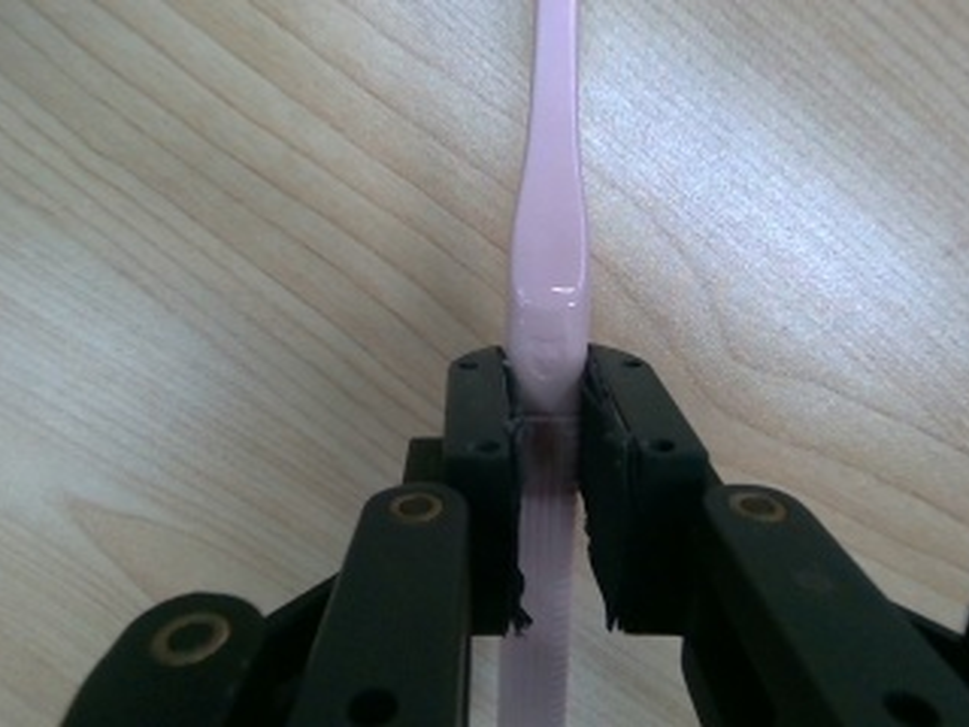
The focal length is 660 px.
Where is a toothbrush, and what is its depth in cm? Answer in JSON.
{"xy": [546, 337], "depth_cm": 9.7}
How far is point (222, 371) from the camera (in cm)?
15.1
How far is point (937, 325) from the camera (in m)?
0.140
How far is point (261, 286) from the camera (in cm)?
14.8
